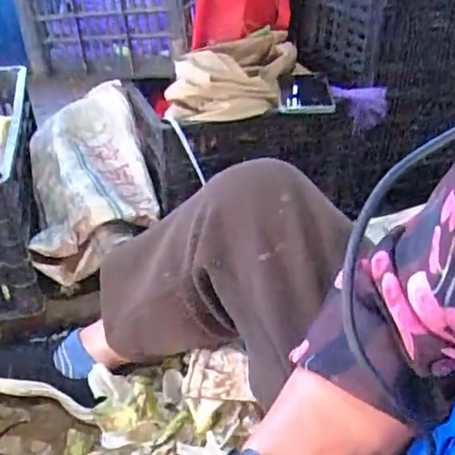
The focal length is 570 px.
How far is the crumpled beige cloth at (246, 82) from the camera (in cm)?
88.6
